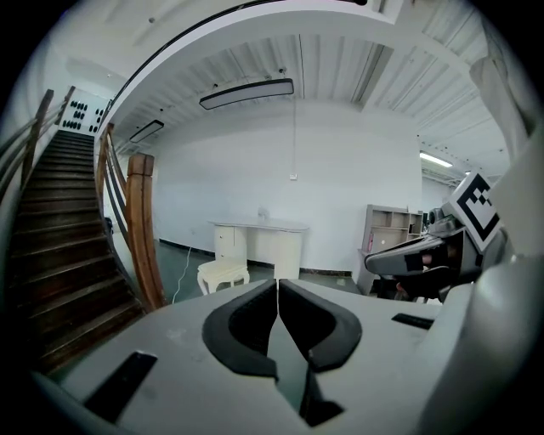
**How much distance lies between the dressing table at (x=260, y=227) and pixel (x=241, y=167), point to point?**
0.99 m

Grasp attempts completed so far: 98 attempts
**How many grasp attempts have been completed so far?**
98 attempts

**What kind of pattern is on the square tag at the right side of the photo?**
Black and white blocky squares

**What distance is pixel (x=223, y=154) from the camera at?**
1.76 m

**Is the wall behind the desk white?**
Yes, it is white

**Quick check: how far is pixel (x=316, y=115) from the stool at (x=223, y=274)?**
2.17 m

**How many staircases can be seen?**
One

